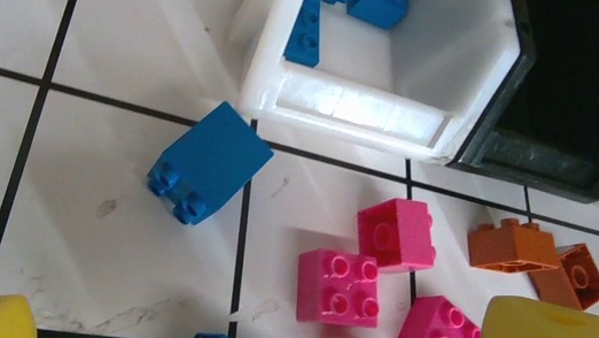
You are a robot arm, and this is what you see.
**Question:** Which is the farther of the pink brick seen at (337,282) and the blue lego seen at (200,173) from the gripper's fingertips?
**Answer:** pink brick

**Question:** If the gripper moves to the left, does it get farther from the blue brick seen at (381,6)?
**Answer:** Yes.

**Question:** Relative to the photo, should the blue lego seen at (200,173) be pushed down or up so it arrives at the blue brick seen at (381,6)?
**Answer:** up

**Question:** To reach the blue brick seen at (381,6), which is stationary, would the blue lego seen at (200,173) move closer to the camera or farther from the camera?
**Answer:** farther

